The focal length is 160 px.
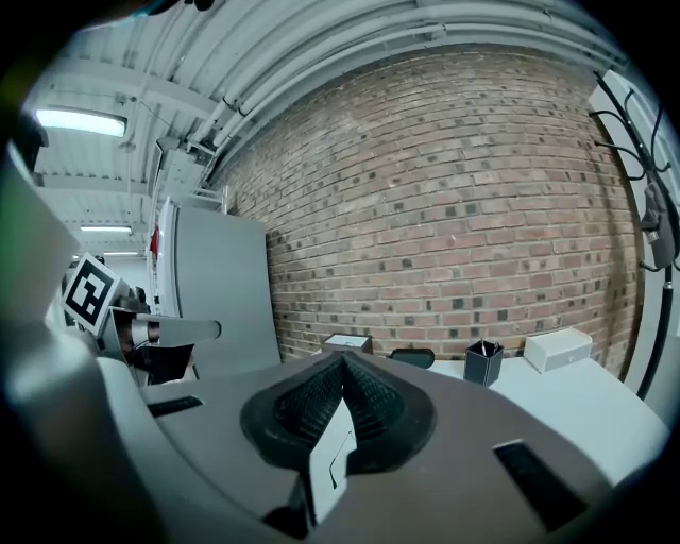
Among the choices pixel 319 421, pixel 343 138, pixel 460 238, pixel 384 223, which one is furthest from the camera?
pixel 343 138

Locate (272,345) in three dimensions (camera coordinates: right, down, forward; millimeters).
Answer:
(-423, 435, 861)

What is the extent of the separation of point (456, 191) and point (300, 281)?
853mm

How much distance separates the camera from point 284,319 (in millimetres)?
960

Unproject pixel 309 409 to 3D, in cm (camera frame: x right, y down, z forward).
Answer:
(-1.8, 7.4, 7.0)

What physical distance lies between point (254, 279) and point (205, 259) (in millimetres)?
278

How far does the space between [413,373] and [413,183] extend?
70.6cm

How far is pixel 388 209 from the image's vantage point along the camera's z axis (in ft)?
2.093

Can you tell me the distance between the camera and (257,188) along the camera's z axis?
41.28 inches

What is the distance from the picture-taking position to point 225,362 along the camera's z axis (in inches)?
23.55

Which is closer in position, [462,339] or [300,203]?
[462,339]

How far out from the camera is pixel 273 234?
0.969 meters

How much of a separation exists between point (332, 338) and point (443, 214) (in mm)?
716

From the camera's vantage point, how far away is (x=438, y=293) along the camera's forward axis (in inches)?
22.27

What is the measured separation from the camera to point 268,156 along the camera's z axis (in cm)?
99.4

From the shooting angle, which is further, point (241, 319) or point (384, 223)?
point (241, 319)

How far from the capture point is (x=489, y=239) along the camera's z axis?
0.468 m
